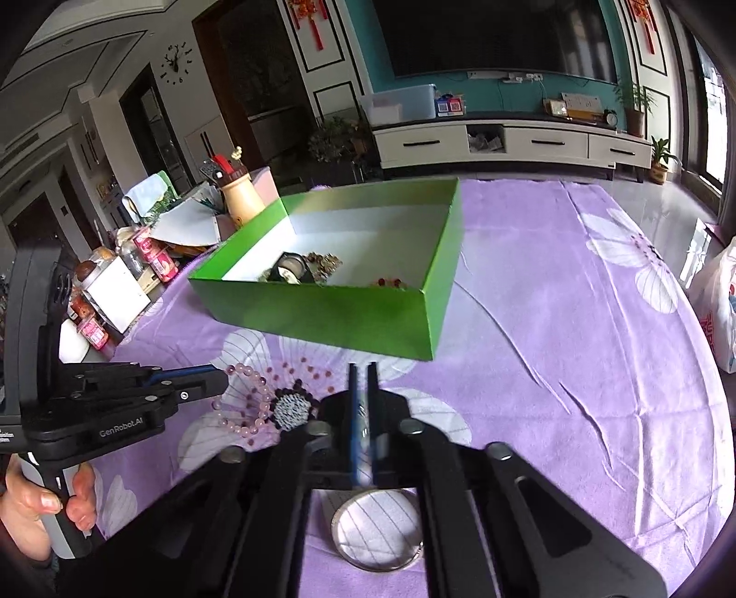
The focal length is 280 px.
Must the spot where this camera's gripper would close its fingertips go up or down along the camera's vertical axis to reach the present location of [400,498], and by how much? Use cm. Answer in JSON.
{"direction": "down", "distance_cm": 8.6}

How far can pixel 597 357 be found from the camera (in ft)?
0.545

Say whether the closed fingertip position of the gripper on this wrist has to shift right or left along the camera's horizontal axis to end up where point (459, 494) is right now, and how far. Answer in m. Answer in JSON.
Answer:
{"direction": "right", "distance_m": 0.021}

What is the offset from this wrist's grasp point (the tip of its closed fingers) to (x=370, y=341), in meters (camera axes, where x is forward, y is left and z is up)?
(0.095, -0.004, 0.003)

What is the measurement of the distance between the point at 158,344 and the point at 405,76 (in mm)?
2021

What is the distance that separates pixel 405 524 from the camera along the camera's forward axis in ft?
0.423

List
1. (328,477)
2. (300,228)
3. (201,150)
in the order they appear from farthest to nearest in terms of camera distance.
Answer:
1. (201,150)
2. (300,228)
3. (328,477)

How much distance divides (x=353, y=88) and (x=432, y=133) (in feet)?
2.381

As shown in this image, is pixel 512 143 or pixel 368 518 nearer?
pixel 368 518

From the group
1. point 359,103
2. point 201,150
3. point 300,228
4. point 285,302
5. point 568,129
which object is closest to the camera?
point 285,302

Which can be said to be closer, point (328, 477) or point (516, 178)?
point (328, 477)

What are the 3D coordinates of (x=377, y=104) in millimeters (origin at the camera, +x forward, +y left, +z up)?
(1482, -90, 1234)

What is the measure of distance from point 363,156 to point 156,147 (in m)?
3.156

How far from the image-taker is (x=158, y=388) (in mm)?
125

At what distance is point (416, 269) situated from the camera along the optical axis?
0.994ft

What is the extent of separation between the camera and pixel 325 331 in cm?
23.9

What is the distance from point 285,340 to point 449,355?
160 mm

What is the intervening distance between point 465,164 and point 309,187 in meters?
1.048

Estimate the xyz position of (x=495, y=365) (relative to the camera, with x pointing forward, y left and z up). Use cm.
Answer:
(19.6, -10.1, -5.0)

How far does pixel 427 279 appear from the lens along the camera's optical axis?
173mm

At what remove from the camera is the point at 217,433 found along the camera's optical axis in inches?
8.12

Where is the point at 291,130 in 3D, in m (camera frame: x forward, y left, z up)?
(3.105, 0.932, 2.182)

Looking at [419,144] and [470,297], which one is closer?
[470,297]

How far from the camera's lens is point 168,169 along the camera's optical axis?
9.744ft

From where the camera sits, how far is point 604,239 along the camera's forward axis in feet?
0.852

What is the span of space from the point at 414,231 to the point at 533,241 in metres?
0.157

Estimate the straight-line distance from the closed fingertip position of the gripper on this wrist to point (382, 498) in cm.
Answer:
9.0
